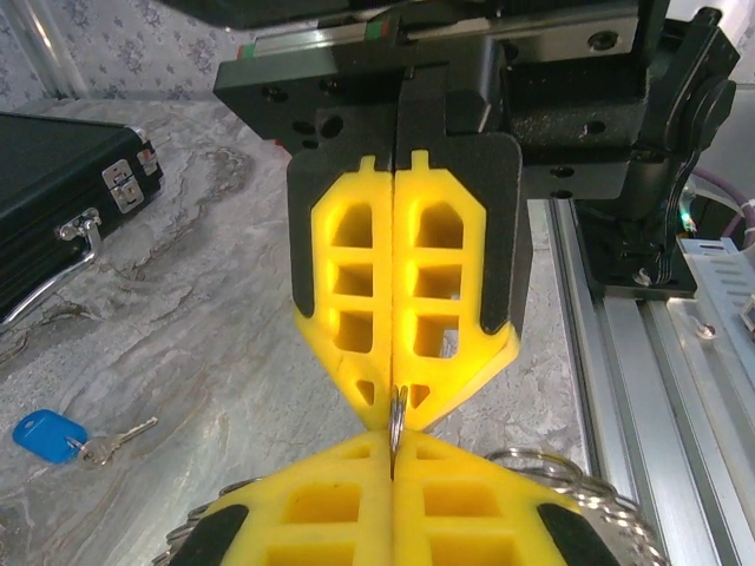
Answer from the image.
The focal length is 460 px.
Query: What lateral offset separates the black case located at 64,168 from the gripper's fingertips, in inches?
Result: 9.9 in to the left.
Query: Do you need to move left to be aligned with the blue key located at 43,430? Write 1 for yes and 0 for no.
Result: 1
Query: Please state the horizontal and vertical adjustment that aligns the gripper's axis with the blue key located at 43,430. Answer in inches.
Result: It's 7.7 in to the left and 4.5 in down.
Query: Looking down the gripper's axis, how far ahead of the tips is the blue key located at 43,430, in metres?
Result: The blue key located at 43,430: 0.126 m.
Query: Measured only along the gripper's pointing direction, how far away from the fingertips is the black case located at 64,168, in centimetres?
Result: Looks like 28.8 cm.
